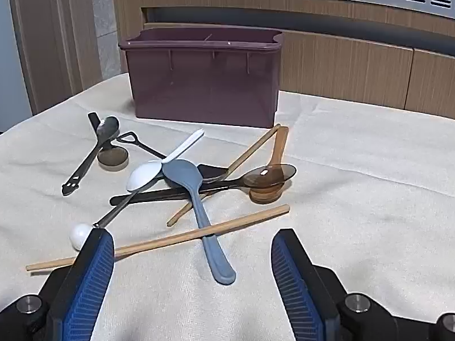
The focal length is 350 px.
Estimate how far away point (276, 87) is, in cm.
38.8
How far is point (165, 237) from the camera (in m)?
0.248
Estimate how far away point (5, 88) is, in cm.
116.4
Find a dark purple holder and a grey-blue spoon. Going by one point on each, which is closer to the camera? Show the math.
Dark purple holder: at (192, 75), depth: about 39.7 cm
Grey-blue spoon: at (182, 172), depth: about 31.0 cm
Compare the depths: 31.0 < 39.7
Closer: grey-blue spoon
